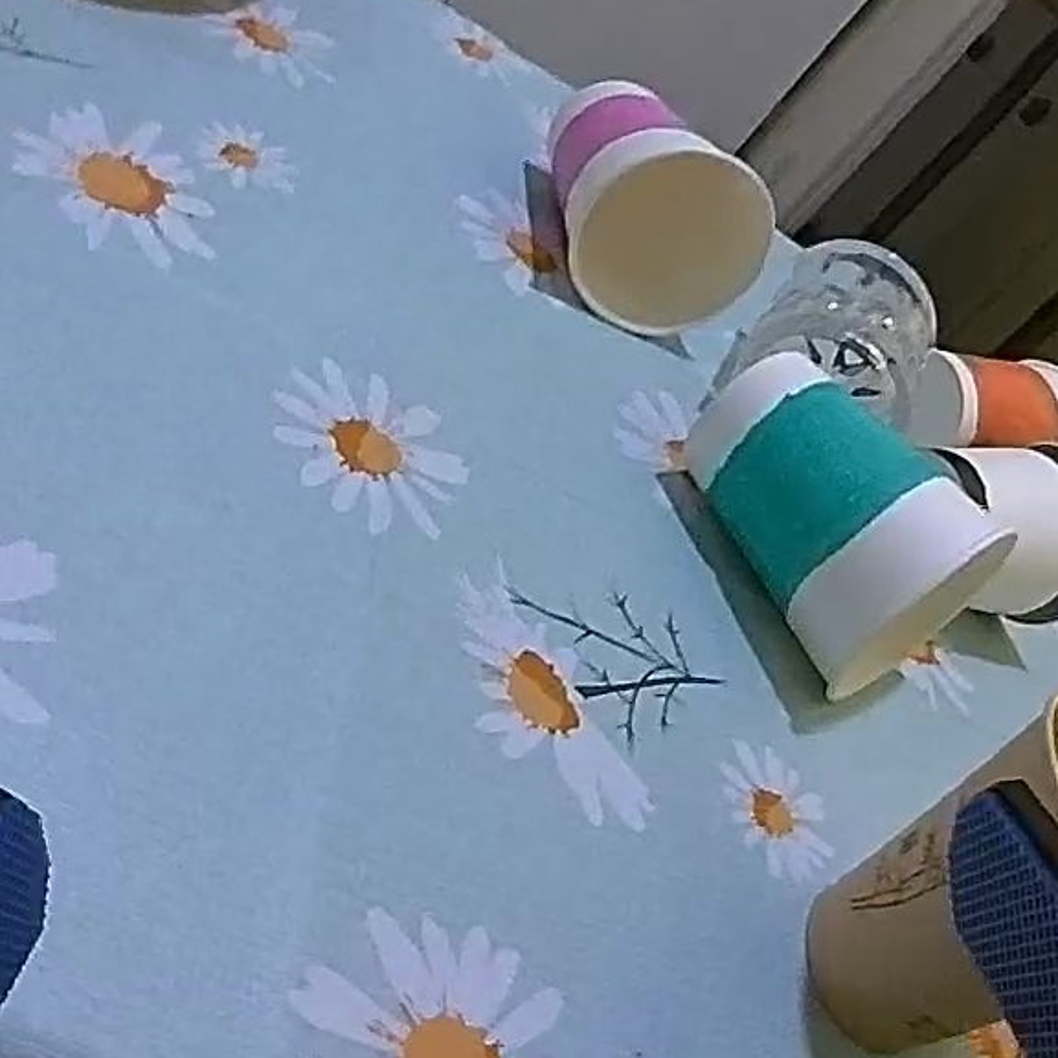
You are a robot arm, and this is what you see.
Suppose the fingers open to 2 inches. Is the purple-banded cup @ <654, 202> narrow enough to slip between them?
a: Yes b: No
b
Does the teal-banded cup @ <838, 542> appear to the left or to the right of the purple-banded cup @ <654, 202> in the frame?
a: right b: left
a
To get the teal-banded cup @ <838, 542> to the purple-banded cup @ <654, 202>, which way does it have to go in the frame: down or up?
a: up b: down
a
